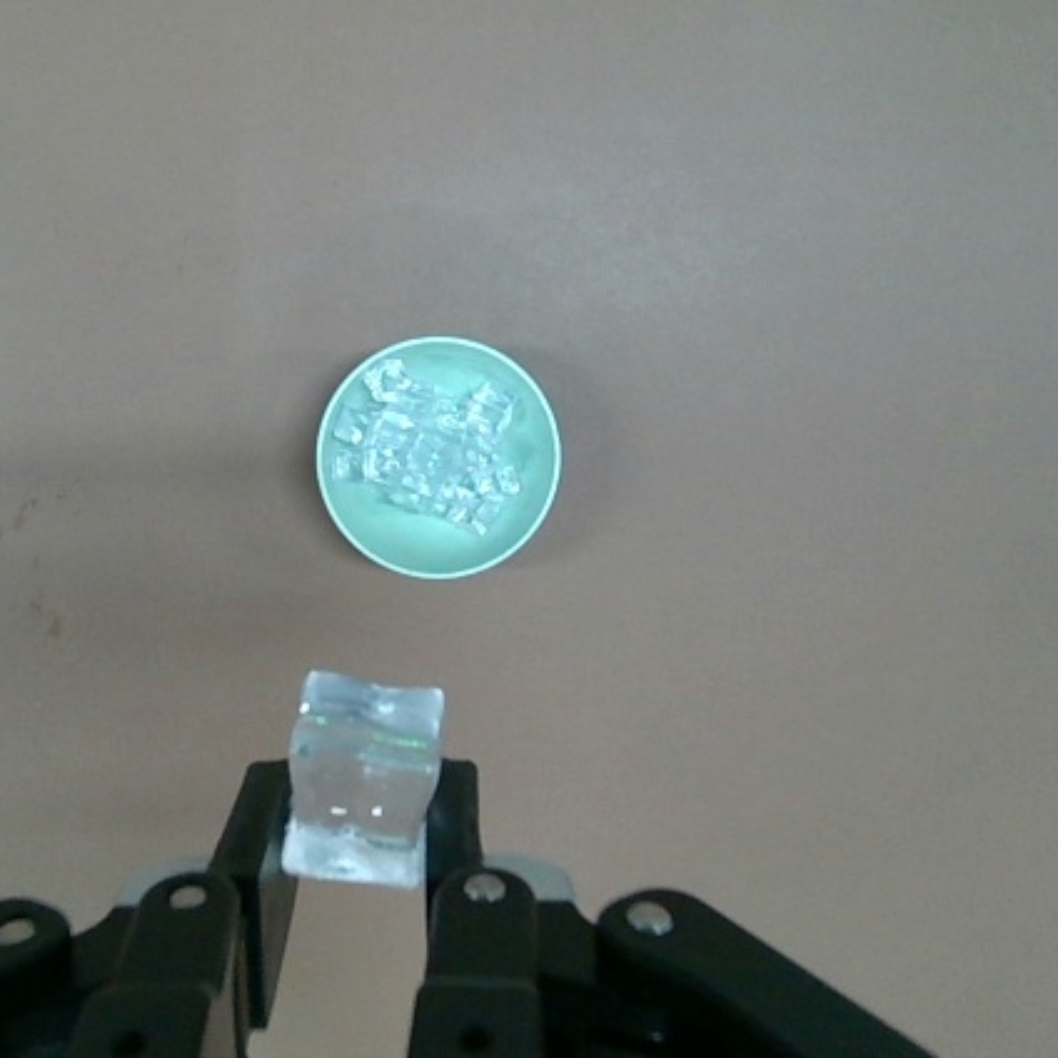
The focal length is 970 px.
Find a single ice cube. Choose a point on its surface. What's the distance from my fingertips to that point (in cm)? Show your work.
Where the fingertips would meet: pixel (358, 814), depth ≈ 16.4 cm
Single ice cube: pixel (360, 779), depth ≈ 14.2 cm
Ahead = object depth - fingertip depth = 14.2 - 16.4 = -2.2 cm
Right of the fingertips ≈ 0.2 cm
Down from the fingertips ≈ -1.3 cm
Distance = √(ahead² + right² + down²) = √((-2.2)² + 0.2² + (-1.3)²) = 2.6 cm
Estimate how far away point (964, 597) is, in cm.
60.0
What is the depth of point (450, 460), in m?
0.565
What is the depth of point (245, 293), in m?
0.571
